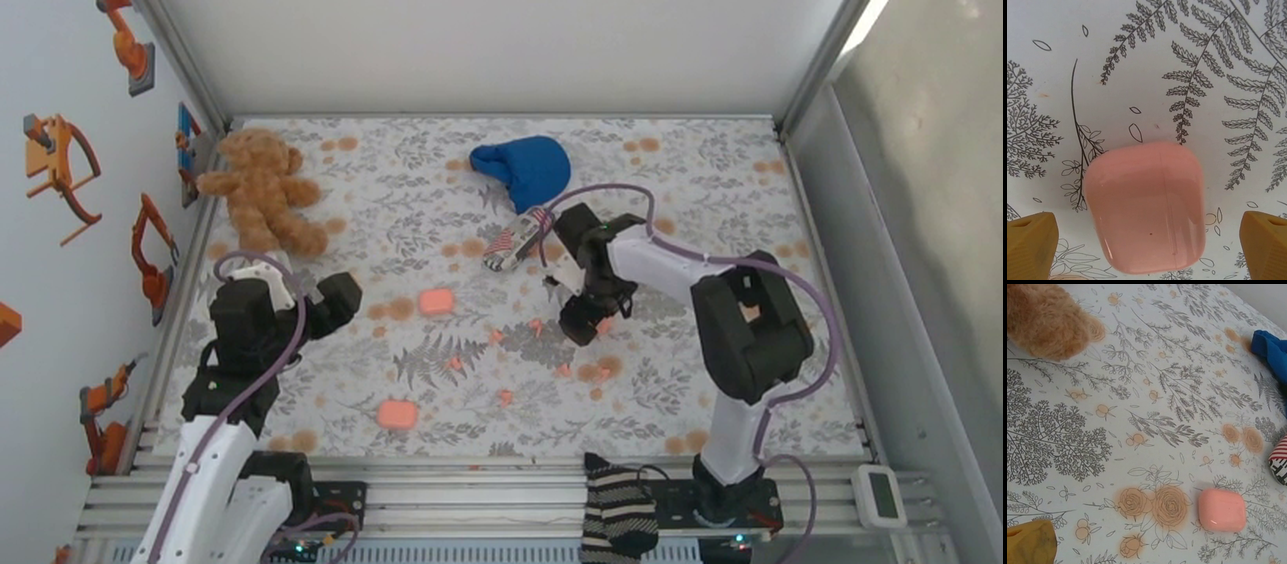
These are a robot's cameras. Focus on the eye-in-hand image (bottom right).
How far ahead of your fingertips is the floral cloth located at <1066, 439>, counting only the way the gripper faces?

147 mm.

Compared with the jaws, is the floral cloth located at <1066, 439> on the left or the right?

Easy: left.

